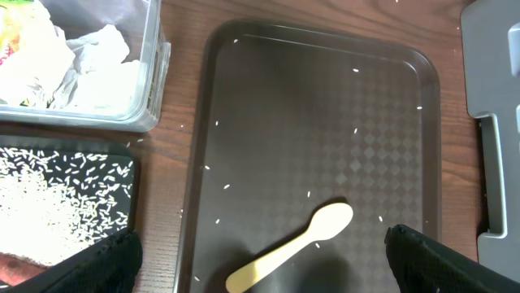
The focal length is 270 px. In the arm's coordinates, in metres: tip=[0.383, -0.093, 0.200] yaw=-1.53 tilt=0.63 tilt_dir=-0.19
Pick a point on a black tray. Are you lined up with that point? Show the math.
Black tray: at (320, 98)
Spot straight below the gripper: (230, 205)
Error right in the picture ~ 0.106 m
Error up in the picture ~ 0.130 m
Picture right, in the arm's axes = (cos(yaw), sin(yaw)) = (cos(-1.53), sin(-1.53)) = (0.041, -0.999)
Picture up, in the arm's axes = (-sin(yaw), cos(yaw)) = (0.999, 0.041)
Move = error right * picture right + error up * picture up = 0.106 * (0.041, -0.999) + 0.130 * (0.999, 0.041) = (0.134, -0.101) m
New position = tip + move = (0.383, -0.093) + (0.134, -0.101) = (0.517, -0.194) m
Length of the move = sqrt(0.134**2 + (-0.101)**2) = 0.168 m
Lined up (within 0.02 m)? 0.168 >= 0.02, so no
